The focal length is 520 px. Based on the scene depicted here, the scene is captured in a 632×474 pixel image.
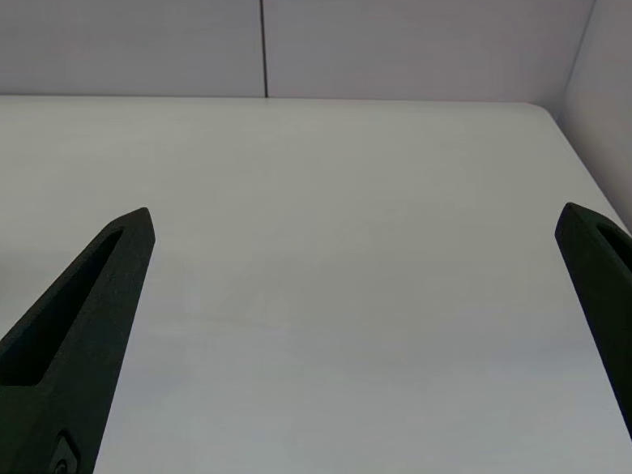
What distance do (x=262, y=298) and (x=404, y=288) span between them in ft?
0.376

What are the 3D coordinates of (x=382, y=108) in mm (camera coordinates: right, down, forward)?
(86, -166, 682)

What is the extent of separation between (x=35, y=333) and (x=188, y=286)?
0.340 metres

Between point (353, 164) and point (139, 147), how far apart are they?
0.244 metres

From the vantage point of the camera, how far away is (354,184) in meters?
0.541

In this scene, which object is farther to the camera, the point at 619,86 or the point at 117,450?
the point at 619,86

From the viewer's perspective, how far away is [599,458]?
312mm

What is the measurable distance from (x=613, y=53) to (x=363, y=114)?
0.280m

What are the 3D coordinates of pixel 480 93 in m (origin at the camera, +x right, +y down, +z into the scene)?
(0.207, -0.181, 0.665)

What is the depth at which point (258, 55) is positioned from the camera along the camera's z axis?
630 mm

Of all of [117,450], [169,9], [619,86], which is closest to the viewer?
[117,450]

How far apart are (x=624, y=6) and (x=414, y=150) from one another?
0.823 ft

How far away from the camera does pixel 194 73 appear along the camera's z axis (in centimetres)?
64.6

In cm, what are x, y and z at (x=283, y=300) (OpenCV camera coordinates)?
(-2.5, 5.0, 41.0)

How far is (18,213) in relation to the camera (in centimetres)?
49.3

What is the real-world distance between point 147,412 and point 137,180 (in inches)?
11.11

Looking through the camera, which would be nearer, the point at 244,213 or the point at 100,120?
the point at 244,213

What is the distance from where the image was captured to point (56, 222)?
19.02 inches

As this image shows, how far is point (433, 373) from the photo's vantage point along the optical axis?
1.174 ft

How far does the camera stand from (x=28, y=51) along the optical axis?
0.628m

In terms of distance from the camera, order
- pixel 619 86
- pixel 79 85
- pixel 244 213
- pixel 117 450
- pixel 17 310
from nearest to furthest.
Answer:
1. pixel 117 450
2. pixel 17 310
3. pixel 244 213
4. pixel 619 86
5. pixel 79 85

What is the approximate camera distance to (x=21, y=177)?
1.777 ft

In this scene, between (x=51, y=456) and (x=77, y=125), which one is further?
(x=77, y=125)
